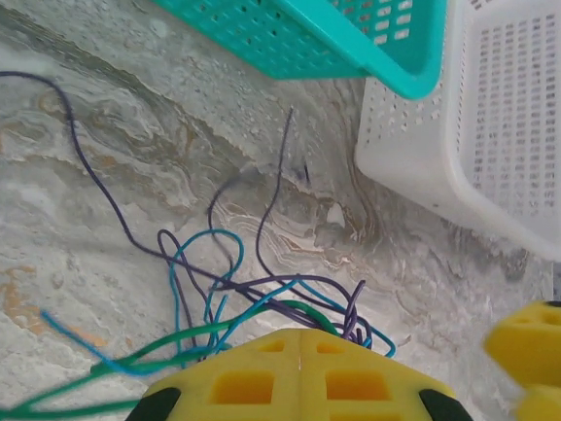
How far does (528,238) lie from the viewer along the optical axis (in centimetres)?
28.7

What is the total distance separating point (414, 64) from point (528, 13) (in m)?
0.360

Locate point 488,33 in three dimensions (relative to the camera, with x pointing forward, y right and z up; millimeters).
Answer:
(467, 263, 224)

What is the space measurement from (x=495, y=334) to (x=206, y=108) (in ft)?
0.640

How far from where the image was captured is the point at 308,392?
6.3cm

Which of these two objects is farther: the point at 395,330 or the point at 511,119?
the point at 511,119

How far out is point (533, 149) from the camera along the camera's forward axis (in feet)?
1.332

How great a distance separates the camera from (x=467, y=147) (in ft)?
1.451

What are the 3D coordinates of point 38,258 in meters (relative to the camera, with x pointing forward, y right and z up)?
(0.175, -0.109, -0.022)

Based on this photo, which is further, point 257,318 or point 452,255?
point 452,255

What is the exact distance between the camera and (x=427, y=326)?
38.0 cm

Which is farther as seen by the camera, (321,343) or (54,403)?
(54,403)

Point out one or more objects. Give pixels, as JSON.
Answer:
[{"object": "teal basket", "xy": [298, 21]}]

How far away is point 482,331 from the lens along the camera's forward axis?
463 mm

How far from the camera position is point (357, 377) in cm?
7.1

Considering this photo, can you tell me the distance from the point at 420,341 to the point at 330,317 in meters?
0.134

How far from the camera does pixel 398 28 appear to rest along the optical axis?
22.4 cm

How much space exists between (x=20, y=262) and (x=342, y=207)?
0.217m
